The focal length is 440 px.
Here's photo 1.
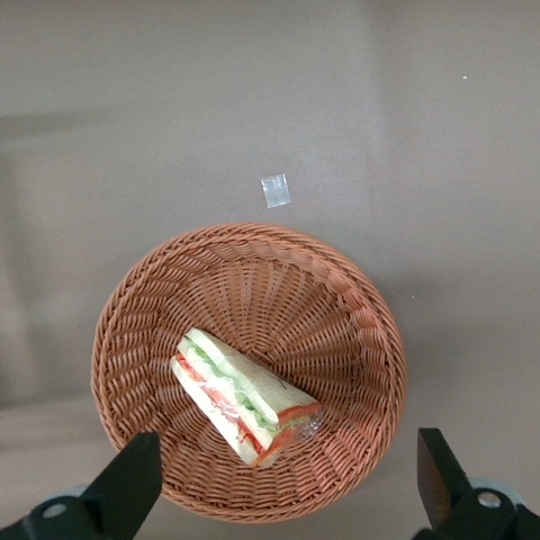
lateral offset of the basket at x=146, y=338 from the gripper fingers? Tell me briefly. 163mm left or so.
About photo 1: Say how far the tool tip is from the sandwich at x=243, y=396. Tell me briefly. roughly 213mm
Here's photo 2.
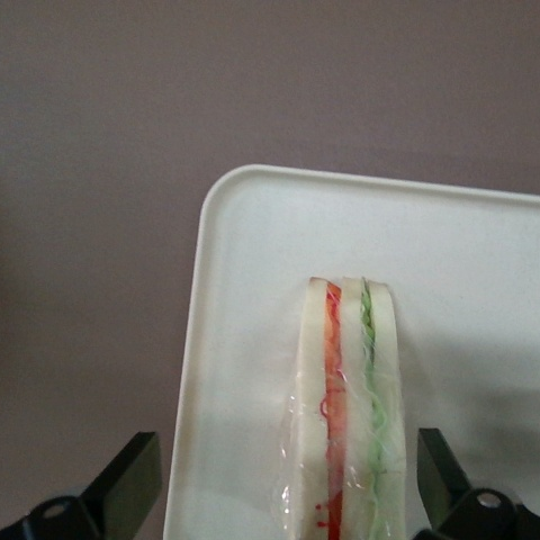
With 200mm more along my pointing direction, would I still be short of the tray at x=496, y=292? No.
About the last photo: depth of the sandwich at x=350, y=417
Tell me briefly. 187mm or so.
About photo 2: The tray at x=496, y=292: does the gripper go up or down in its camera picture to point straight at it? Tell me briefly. Up, as the camera sees it.
